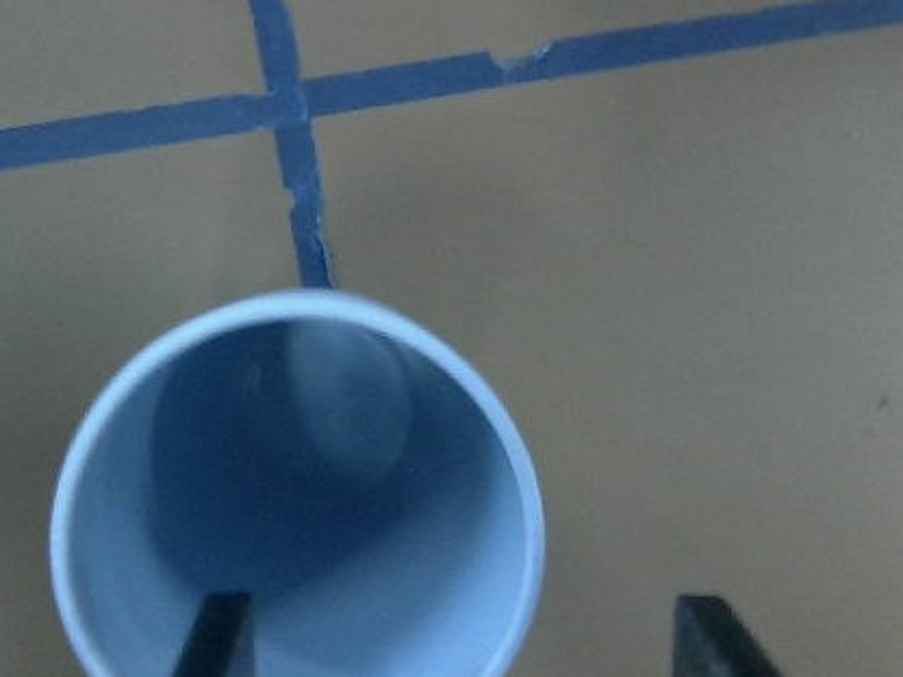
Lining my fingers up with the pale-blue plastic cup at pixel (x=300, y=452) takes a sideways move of 3.5 cm to the left.
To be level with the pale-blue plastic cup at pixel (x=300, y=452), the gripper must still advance 11.8 cm.
